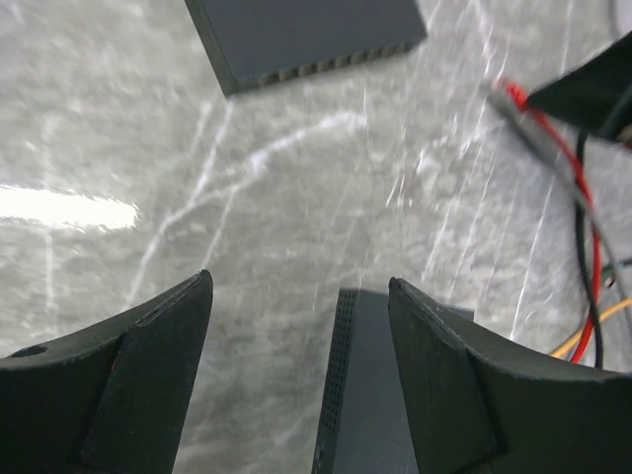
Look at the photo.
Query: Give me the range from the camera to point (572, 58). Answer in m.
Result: Approx. 0.403 m
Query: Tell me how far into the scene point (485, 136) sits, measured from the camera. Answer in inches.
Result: Approx. 13.2 in
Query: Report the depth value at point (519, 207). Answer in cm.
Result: Approx. 34.5 cm
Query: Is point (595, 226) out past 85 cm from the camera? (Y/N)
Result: N
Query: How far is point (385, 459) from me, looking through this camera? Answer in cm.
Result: Approx. 23.4 cm
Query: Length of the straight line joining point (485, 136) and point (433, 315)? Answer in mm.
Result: Approx. 281 mm
